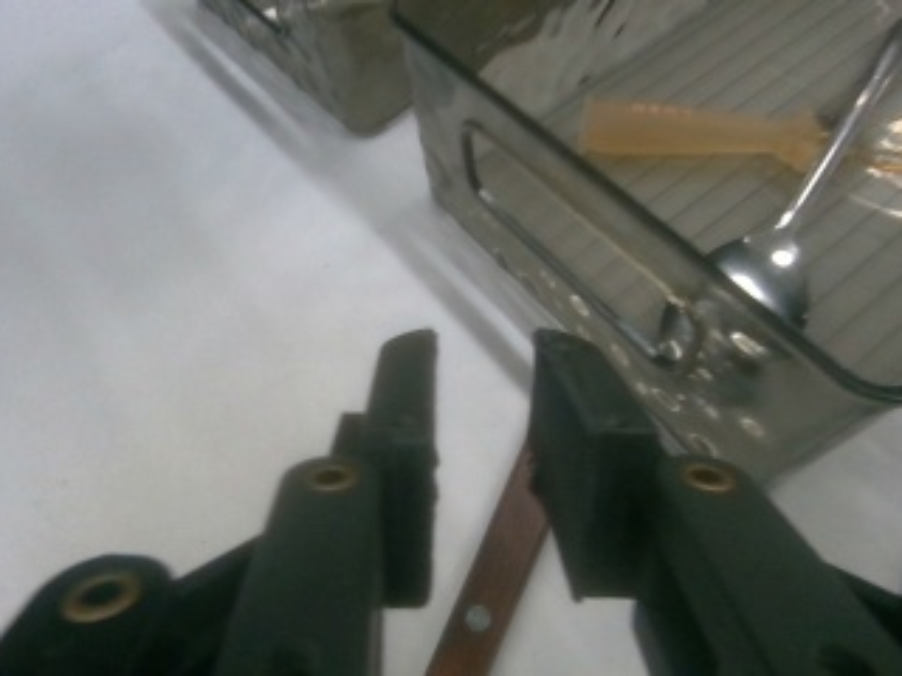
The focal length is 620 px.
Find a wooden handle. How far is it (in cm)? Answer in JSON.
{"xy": [503, 561], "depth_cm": 15.9}
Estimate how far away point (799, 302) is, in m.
0.19
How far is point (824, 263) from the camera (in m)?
0.19
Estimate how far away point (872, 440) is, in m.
0.17
